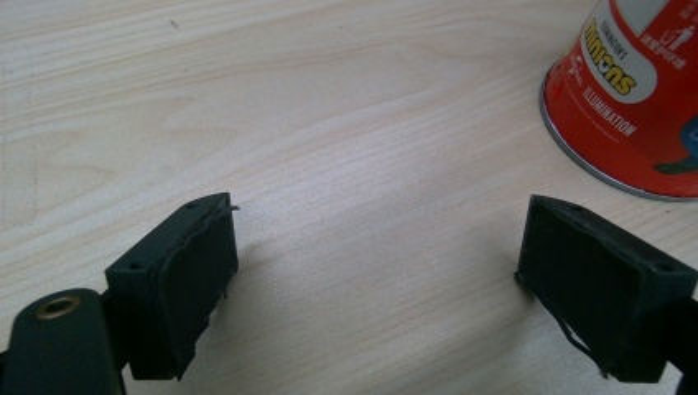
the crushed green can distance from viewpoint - Can't see any crushed green can.
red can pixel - <634, 91>
